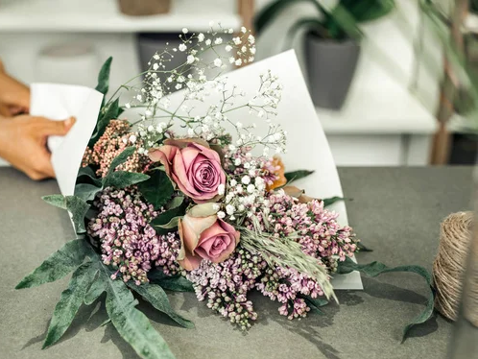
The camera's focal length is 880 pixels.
Question: Do you know how wide the pink wax flower cluster near (268, 277) is?
Answer: About 118 mm.

Question: Work out how long the grey flower pot near (330, 69) is.
Answer: About 166 mm.

Question: Measure the width of the grey flower pot near (330, 69) from the image.
Answer: About 117 mm.

Question: Compared to 200 mm, is the white paper wrapping wider?
Answer: Yep.

Question: The length of the twine spool is what?
Answer: About 110 mm.

